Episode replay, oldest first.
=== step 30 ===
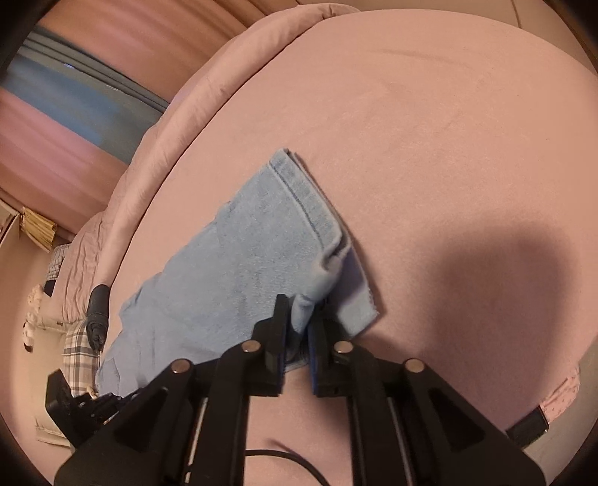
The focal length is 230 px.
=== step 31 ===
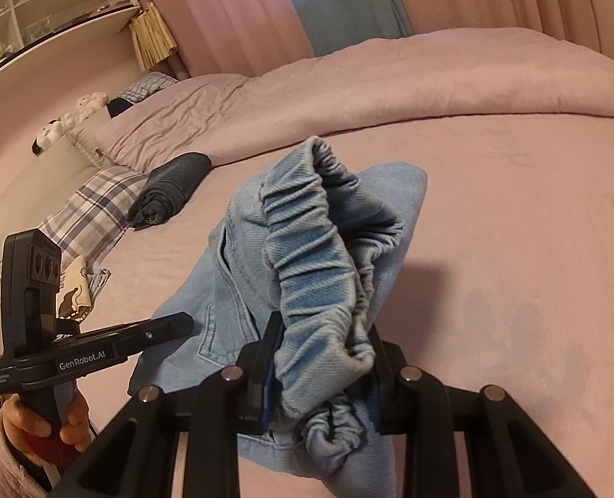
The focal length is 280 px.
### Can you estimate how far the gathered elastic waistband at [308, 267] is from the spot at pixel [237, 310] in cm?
6.8

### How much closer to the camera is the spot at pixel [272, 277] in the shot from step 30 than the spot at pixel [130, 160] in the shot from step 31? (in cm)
68.9

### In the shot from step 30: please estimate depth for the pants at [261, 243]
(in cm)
17.3

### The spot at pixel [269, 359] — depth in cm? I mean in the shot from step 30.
7.5

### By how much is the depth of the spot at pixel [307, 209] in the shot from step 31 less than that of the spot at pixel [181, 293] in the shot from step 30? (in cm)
13.2

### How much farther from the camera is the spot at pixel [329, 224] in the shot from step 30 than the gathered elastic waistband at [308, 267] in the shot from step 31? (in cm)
5.1

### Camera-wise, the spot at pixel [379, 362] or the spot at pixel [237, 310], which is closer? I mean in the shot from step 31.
spot at pixel [379, 362]

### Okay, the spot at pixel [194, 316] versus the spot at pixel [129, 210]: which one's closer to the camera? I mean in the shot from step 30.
spot at pixel [194, 316]

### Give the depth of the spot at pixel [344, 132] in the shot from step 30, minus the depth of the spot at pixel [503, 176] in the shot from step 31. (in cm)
-7.9

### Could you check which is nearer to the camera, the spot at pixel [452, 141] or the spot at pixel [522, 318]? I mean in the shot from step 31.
spot at pixel [522, 318]

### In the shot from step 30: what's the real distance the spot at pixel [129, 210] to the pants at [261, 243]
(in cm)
58.9

